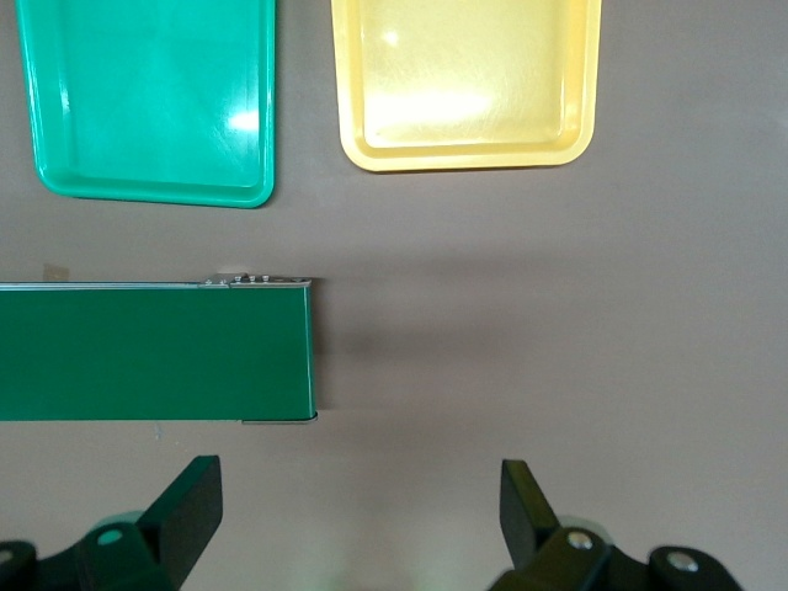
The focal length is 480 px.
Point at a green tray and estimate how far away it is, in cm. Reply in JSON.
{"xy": [152, 91], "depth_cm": 50.7}
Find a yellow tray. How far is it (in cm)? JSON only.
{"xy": [450, 83], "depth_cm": 50.6}
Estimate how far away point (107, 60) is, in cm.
49.9
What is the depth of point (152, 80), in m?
0.504
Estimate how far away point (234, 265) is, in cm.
55.3
